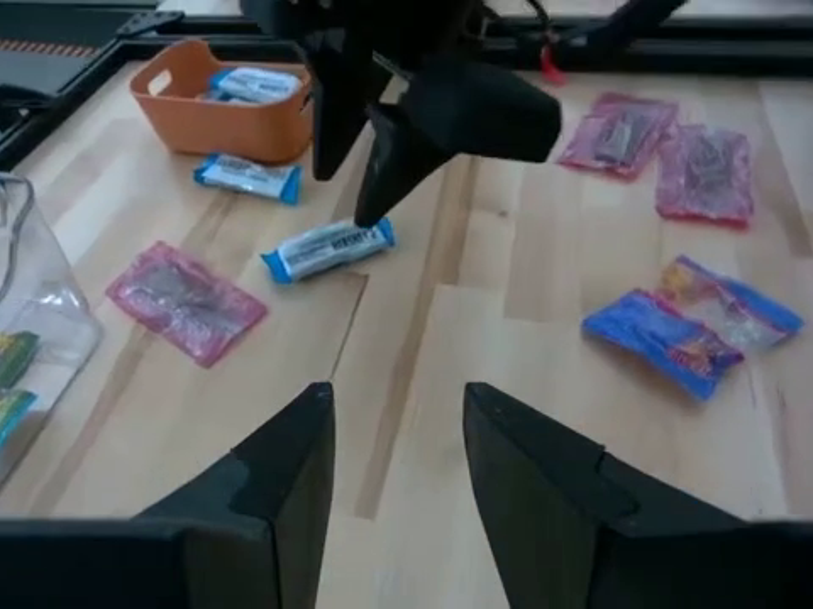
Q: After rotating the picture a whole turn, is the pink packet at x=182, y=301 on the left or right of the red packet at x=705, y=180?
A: left
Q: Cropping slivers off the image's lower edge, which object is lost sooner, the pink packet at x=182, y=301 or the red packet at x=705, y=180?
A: the pink packet
